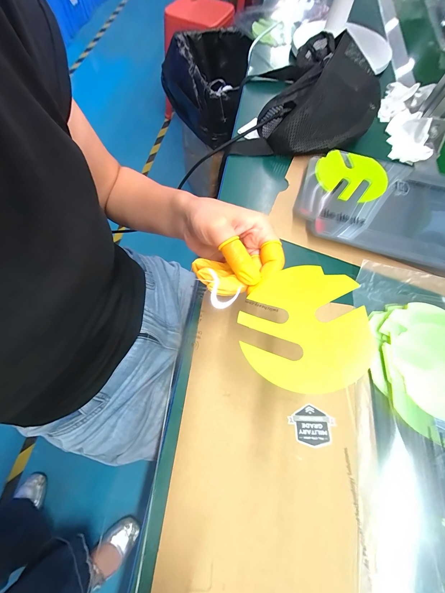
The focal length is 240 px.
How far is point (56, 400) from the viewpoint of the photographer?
0.285m

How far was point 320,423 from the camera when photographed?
0.145m

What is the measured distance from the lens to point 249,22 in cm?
58.3

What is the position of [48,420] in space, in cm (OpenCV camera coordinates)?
(-21.8, 15.6, 30.4)

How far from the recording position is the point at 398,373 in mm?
246

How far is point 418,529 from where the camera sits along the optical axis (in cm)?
20.2

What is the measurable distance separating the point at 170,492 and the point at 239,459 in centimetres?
6.5

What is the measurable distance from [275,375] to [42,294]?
0.187 m

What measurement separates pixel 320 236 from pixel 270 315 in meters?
0.178

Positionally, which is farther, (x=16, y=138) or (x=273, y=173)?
(x=273, y=173)

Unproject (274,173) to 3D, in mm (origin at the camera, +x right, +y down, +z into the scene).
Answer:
(84, -198, 389)

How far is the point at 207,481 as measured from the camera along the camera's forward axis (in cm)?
21.5

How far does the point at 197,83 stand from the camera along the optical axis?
762 millimetres

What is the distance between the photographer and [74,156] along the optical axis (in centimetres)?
20.7

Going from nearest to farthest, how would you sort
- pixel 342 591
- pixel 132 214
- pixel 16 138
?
pixel 16 138
pixel 342 591
pixel 132 214

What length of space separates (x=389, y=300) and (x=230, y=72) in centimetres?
115.5

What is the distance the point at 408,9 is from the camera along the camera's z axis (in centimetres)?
85.4

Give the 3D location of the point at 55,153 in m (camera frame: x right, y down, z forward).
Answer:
(-0.131, -0.111, 0.189)

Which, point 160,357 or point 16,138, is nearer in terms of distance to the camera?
point 16,138

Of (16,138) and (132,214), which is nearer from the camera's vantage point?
(16,138)

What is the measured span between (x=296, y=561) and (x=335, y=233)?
0.326 meters

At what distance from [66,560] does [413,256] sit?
1024mm

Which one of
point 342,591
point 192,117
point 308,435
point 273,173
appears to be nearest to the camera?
point 308,435
